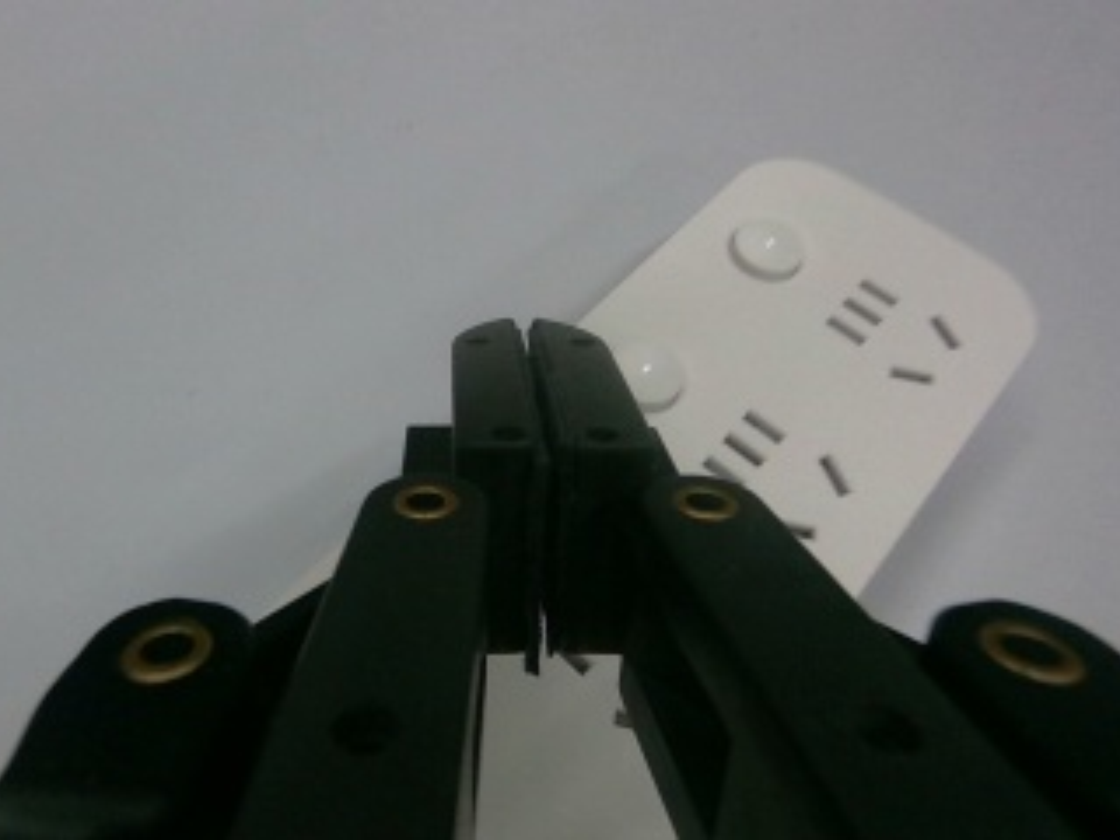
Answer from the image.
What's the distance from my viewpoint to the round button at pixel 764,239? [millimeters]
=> 157 millimeters
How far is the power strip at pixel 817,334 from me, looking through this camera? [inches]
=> 5.8 inches
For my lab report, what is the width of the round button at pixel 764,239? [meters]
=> 0.014 meters
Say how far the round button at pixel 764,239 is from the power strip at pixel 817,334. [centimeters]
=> 2.4 centimeters
